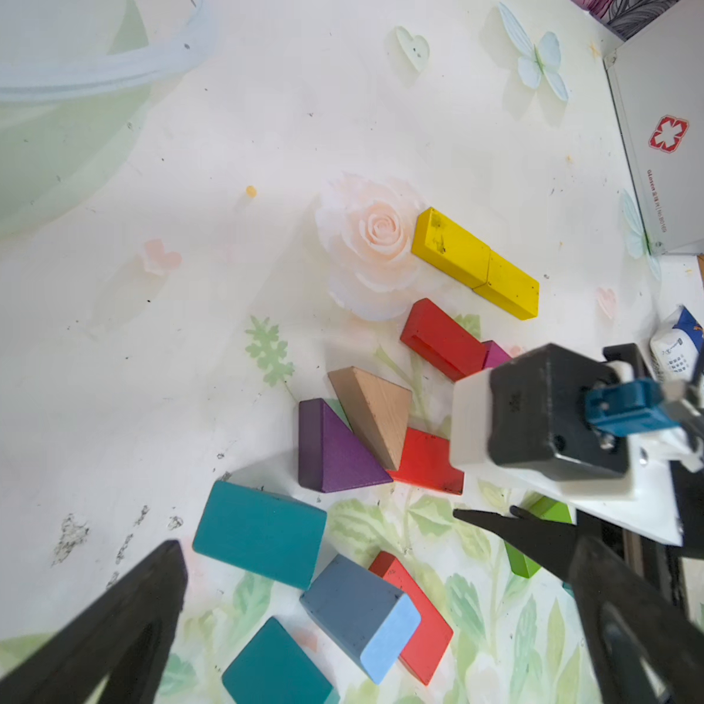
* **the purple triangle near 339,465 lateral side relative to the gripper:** left
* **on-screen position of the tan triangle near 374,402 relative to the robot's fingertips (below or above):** above
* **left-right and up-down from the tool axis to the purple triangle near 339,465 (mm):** left by 22, down by 48
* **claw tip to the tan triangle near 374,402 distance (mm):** 115
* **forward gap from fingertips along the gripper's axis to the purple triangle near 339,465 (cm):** 8.2
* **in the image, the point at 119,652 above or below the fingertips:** below
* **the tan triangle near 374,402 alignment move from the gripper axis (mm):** left by 5, down by 33
